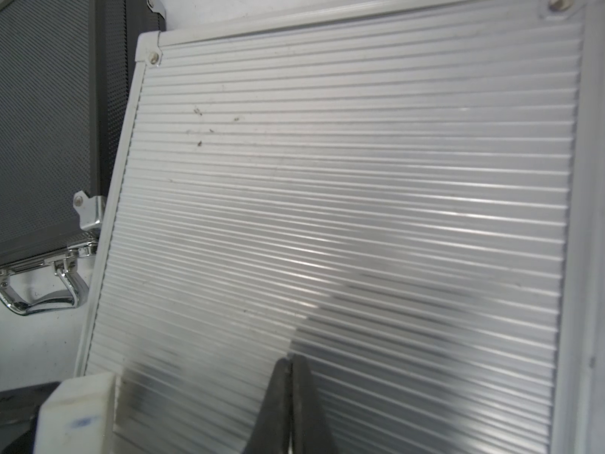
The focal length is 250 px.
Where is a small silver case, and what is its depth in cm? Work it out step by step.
Position in the image: (330, 177)
Opposite edges: (103, 227), (567, 227)
Apparent span = 567 − 103 = 464 px
Real span ≈ 19.9 cm
Distance from the camera = focal length × real span ÷ apparent span = 250 × 19.9 ÷ 464 = 10.7 cm
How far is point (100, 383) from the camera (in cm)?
10.5
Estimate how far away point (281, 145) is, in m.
0.113
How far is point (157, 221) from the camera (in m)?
0.130
